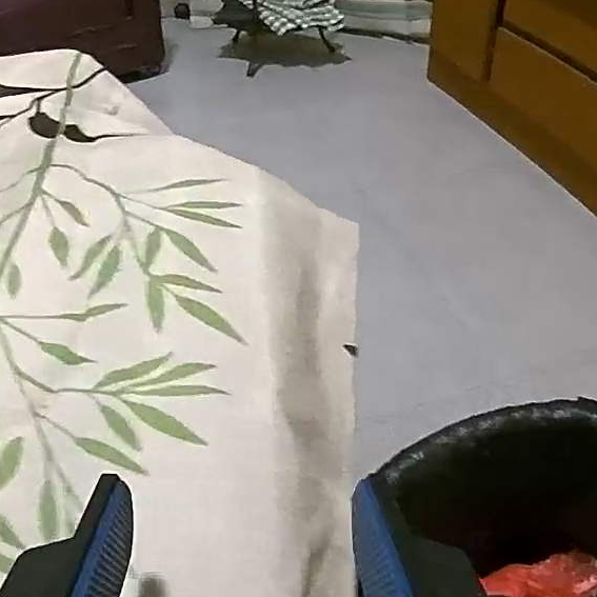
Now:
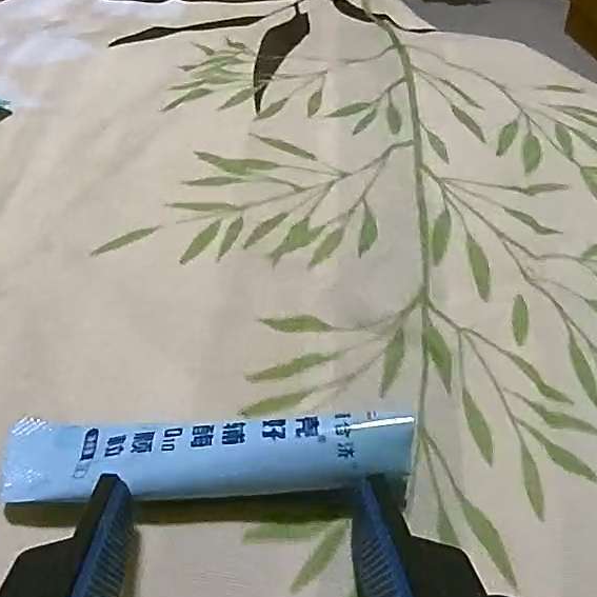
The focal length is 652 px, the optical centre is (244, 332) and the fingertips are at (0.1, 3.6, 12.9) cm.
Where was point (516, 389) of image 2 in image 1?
out of view
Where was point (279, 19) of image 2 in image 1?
out of view
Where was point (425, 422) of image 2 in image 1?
out of view
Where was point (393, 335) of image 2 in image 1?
out of view
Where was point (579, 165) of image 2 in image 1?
[152, 276]
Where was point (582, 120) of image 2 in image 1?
[194, 218]
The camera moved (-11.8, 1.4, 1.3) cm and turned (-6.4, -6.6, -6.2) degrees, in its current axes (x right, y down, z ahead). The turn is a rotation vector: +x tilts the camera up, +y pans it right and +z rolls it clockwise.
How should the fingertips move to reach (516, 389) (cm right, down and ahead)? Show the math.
Same point in image 1: out of view, so can't triangulate
Estimated depth ≈ 14.5 cm
Right of the camera ≈ 6.5 cm
Down from the camera ≈ 1.3 cm
From the fingertips = (right, down, depth) − fingertips = (6.5, 1.3, 14.5) − (0.1, 3.6, 12.9) = (6.4, -2.3, 1.6) cm
Between the fingers? no
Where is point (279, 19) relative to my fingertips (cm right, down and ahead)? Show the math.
Same point in image 1: out of view, so can't triangulate
Estimated depth ≈ 31.0 cm
Right of the camera ≈ 1.8 cm
Down from the camera ≈ -16.3 cm
From the fingertips = (right, down, depth) − fingertips = (1.8, -16.3, 31.0) − (0.1, 3.6, 12.9) = (1.7, -19.9, 18.1) cm
Between the fingers? no
